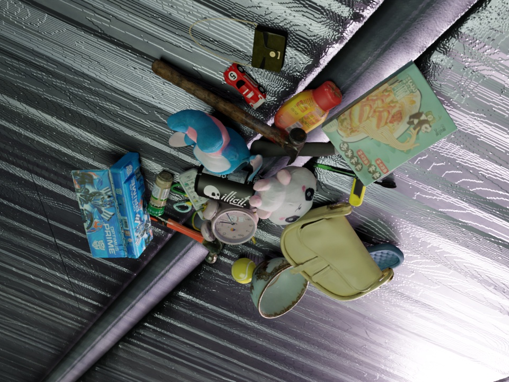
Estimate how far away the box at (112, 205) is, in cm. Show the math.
Edge pixels: (116, 161), (137, 258)
Actual size ≈ 23.2 cm
Size in pixels = sqrt((137 - 116)^2 + (258 - 161)^2) = 99 px
Focal length ≈ 490 px
Distance = focal length * actual size / size in pixels = 490 * 23.2 / 99 = 114.8 cm
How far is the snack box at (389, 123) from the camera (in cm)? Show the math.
Edge pixels: (335, 151), (431, 87)
Actual size ≈ 20.7 cm
Size in pixels = sqrt((431 - 335)^2 + (151 - 87)^2) = 115 px
Distance = focal length * actual size / size in pixels = 490 * 20.7 / 115 = 88.2 cm
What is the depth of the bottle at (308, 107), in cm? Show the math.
Edge pixels: (279, 128), (339, 88)
Actual size ≈ 13.6 cm
Size in pixels = sqrt((339 - 279)^2 + (128 - 88)^2) = 72 px
Distance = focal length * actual size / size in pixels = 490 * 13.6 / 72 = 92.6 cm
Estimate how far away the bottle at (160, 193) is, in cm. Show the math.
Edge pixels: (167, 171), (153, 216)
Actual size ≈ 11.1 cm
Size in pixels = sqrt((167 - 153)^2 + (216 - 171)^2) = 47 px
Distance = focal length * actual size / size in pixels = 490 * 11.1 / 47 = 115.7 cm
